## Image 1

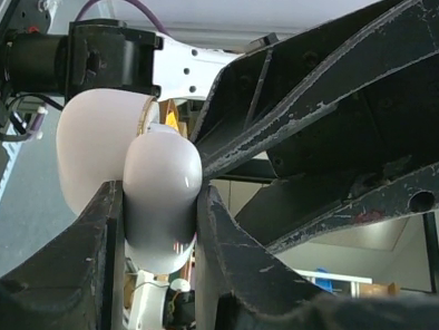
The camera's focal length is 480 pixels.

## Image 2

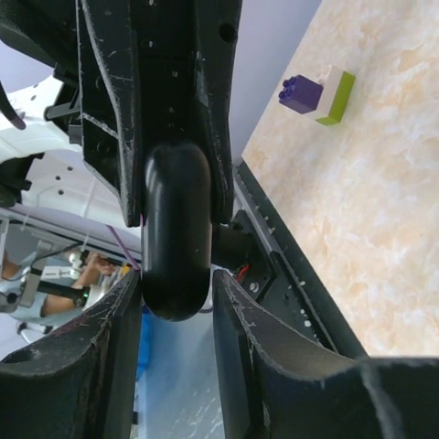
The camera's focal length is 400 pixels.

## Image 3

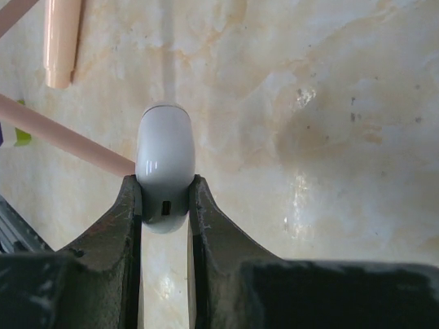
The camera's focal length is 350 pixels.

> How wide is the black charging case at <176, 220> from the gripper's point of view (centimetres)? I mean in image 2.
2.3 cm.
